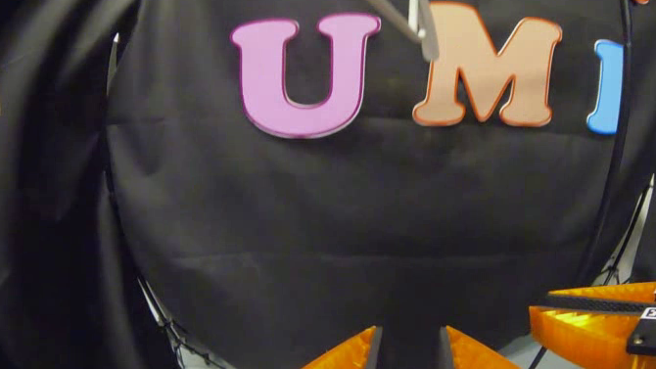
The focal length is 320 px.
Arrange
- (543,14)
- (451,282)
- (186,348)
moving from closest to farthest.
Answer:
(543,14) < (451,282) < (186,348)

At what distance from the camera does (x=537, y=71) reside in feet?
1.69

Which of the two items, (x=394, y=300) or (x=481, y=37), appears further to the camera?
(x=394, y=300)

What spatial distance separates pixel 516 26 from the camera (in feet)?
1.57

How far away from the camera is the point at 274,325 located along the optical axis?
712 mm

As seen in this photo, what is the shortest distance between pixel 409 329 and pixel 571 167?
2.054ft

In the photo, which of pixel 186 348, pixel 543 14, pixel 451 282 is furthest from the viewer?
pixel 186 348

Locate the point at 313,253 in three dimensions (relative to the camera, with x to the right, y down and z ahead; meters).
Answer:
(-0.034, 0.163, 0.653)

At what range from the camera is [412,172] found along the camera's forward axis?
60.9cm

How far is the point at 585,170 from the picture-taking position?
1.824 ft

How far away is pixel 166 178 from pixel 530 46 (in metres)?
0.83

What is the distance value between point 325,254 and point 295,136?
28.4 cm

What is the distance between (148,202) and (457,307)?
81.1cm

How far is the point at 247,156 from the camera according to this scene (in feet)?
2.04

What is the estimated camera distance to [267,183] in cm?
62.9

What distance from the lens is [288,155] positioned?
61.4 cm

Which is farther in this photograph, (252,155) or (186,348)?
(186,348)

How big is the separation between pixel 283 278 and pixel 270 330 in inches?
7.75

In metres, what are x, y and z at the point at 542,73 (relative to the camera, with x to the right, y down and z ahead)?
(0.438, -0.285, 0.516)

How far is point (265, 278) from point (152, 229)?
0.995ft

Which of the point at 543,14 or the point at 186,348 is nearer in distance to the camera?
the point at 543,14

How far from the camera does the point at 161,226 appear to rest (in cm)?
64.8

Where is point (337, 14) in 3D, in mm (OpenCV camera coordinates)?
(-7, -375, 531)
